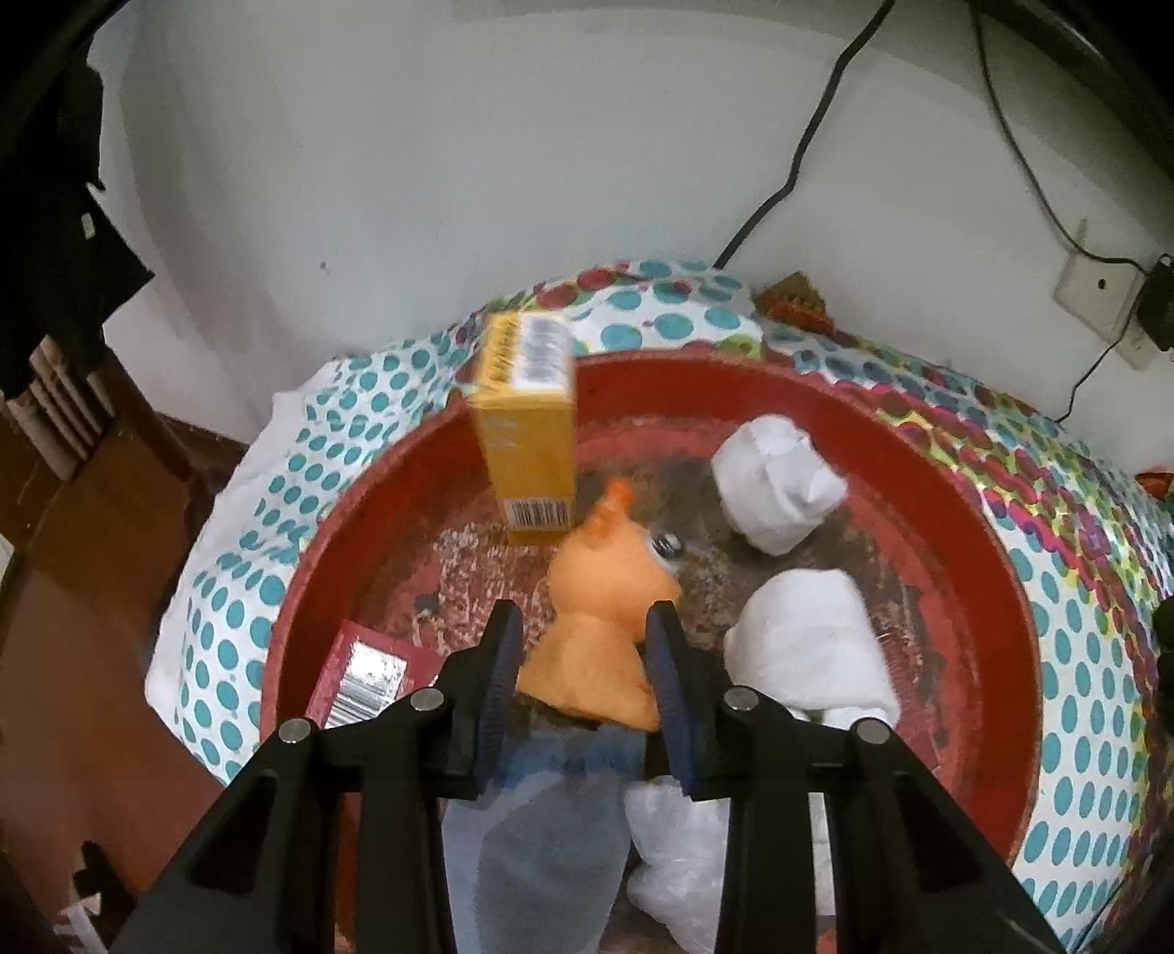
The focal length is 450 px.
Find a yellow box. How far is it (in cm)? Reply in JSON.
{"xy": [523, 398], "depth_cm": 13.1}
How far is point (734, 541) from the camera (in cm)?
20.1
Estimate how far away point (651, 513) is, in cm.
21.1
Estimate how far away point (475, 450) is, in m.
0.213
